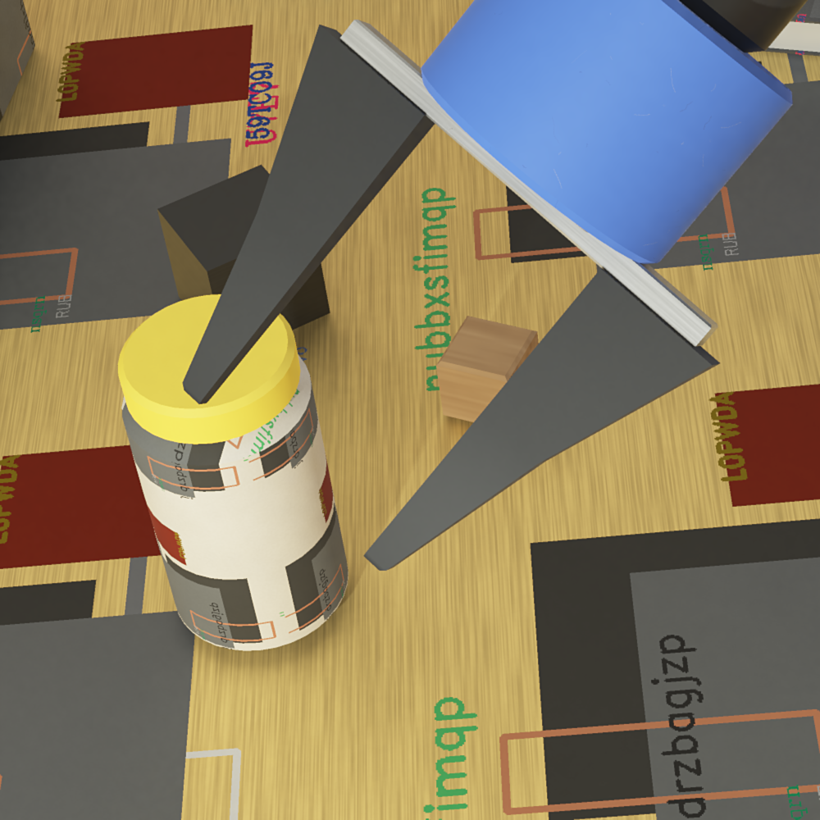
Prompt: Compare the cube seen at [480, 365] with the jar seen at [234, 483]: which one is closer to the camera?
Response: jar

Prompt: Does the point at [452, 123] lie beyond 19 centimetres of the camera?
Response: Yep.

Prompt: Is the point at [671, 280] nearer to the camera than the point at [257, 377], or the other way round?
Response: point at [257, 377]

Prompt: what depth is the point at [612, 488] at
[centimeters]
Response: 79

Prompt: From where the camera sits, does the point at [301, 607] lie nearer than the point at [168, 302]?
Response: Yep.

